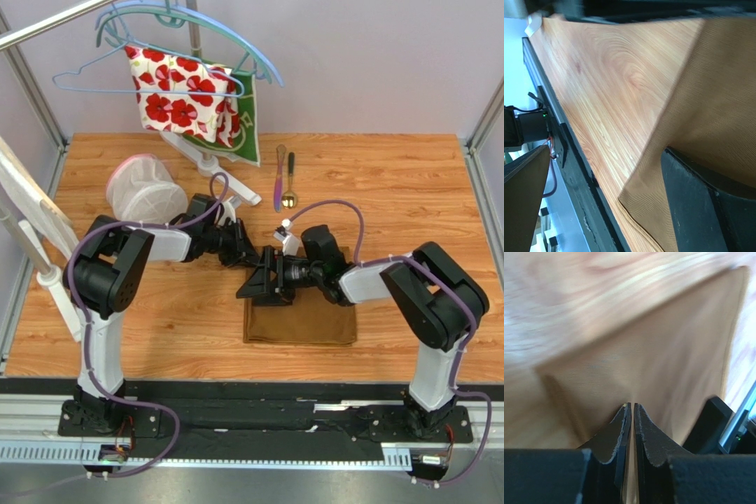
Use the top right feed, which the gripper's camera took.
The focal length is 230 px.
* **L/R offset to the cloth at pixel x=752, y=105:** 7.0 cm to the right
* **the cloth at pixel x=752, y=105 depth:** 10.5 cm
